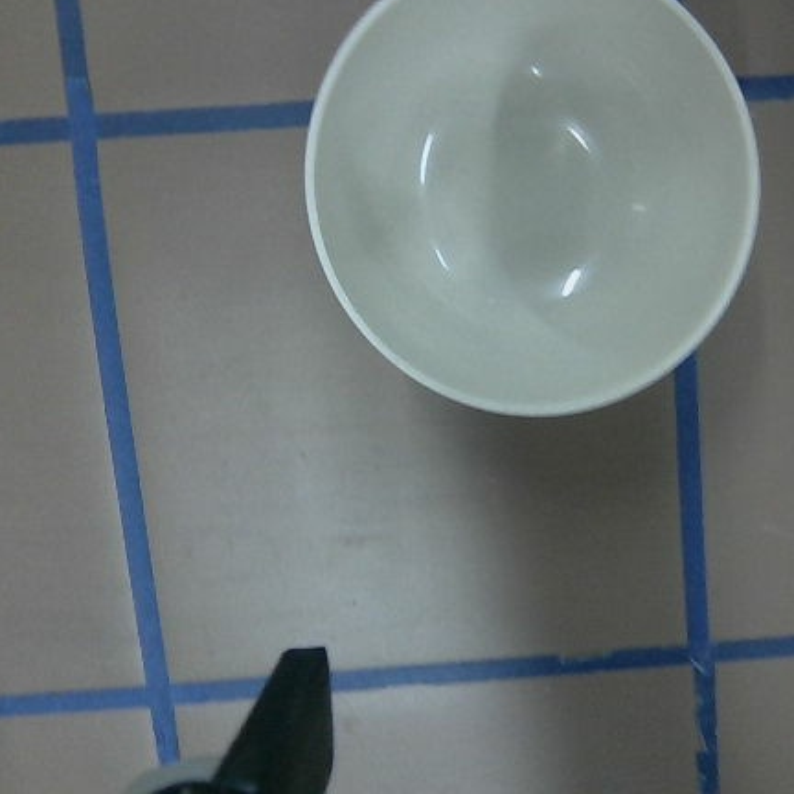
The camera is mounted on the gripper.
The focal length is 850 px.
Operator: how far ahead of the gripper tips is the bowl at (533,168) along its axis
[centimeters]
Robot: Approx. 20.6 cm.
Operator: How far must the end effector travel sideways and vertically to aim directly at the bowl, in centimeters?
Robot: Left 0.8 cm; up 11.3 cm.
